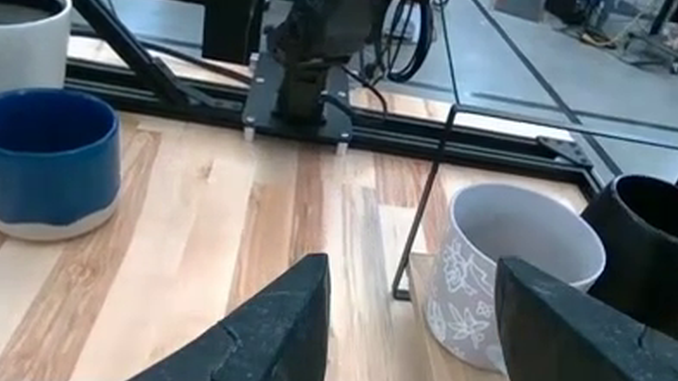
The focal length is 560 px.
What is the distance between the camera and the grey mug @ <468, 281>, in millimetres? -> 339
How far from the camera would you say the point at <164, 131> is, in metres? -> 0.661
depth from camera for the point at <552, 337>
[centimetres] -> 7.9
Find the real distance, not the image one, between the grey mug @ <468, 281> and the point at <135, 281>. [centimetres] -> 27.3
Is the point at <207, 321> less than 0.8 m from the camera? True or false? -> True.
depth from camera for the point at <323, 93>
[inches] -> 26.9
